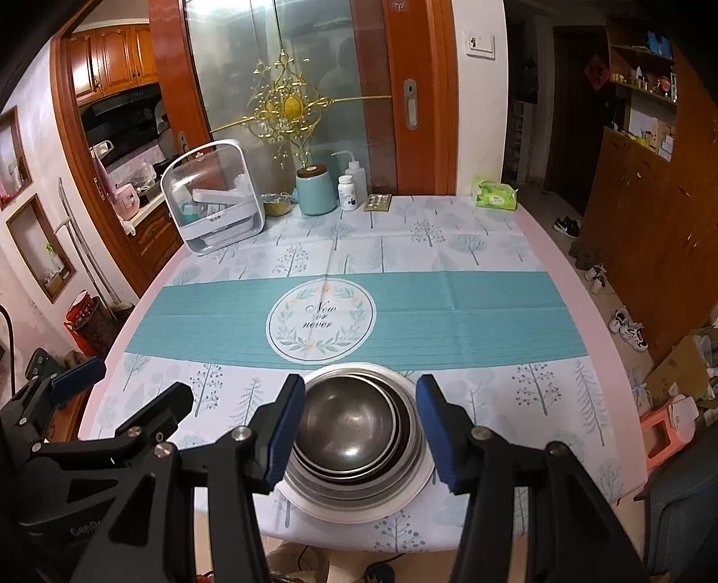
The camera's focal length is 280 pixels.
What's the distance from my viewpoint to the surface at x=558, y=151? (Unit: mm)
2118 mm
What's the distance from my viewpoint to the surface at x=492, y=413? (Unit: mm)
329 mm
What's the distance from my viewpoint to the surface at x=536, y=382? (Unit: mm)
348 mm
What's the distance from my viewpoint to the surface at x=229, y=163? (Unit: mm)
618 mm
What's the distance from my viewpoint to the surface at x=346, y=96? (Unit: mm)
626 mm
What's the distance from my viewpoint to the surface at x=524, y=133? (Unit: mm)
2209 mm
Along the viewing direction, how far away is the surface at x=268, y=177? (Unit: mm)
836 mm
